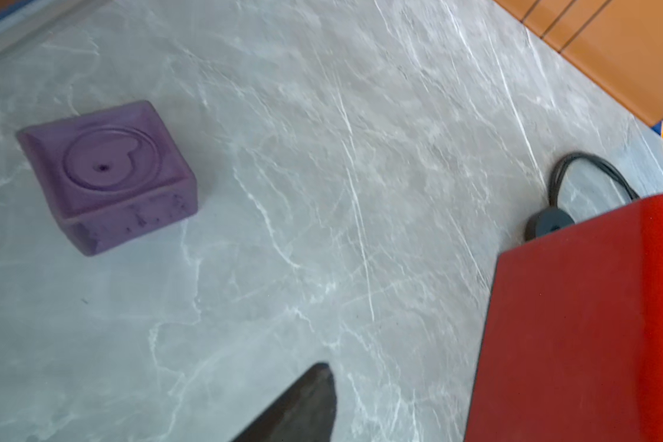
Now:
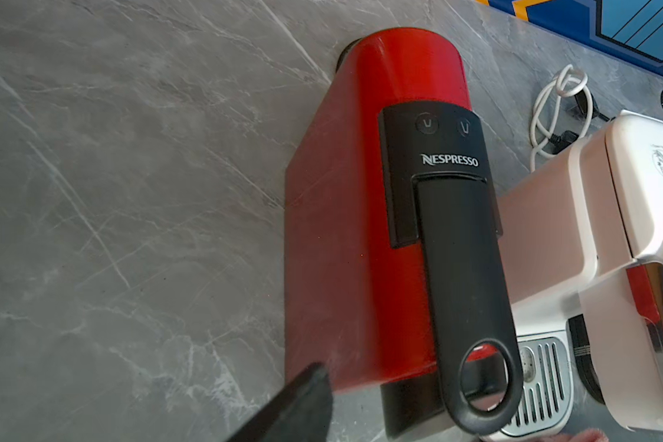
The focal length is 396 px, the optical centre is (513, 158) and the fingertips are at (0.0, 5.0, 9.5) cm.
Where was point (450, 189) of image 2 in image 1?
out of view
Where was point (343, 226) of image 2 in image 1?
[604, 366]
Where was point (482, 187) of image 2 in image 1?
out of view
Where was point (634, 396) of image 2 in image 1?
out of view
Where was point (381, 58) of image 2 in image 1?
out of view
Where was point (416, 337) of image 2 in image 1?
out of view
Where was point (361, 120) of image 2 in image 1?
[645, 271]
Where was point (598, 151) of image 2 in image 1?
out of view
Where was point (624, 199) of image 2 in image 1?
out of view
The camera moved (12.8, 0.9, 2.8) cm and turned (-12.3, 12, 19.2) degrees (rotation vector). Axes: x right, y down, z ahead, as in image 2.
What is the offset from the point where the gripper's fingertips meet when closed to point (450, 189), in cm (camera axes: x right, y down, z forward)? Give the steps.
Match in image 1: out of view, so can't triangulate
Depth ≈ 20.3 cm
Right of the camera = (x - centre x) × depth / focal length = (450 - 513) × 20.3 / 396 = -3.2 cm
Down from the camera = (y - centre y) × depth / focal length = (189 - 158) × 20.3 / 396 = 1.6 cm
From the fingertips = (right, down, depth) - fingertips = (-3.2, 1.6, 20.3) - (0.0, 5.0, 9.5) = (-3.2, -3.4, 10.8) cm
Is that point where the fingertips would close? no
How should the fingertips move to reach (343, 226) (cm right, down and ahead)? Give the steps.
Match in image 1: (604, 366)
Lens distortion: small
With the camera's turn undone = (604, 366) rotated by (12.3, -12, -19.2) degrees = (560, 240)
Shift in x = 560 - 343 = 217 px
Pixels from centre = 560 - 513 = 47 px
Depth = (focal length × move right - pixels from centre × move ahead) / shift = (396 × 12.8 - 47 × 2.8) / 217 = (5068.8 - 131.6) / 217 = 4937.2 / 217 = 22.8 cm
Right of the camera ≈ -9.8 cm
Down from the camera ≈ 3.7 cm
From the fingertips = (right, down, depth) - fingertips = (-9.8, 3.7, 22.8) - (0.0, 5.0, 9.5) = (-9.8, -1.3, 13.3) cm
Is that point where the fingertips would close? no
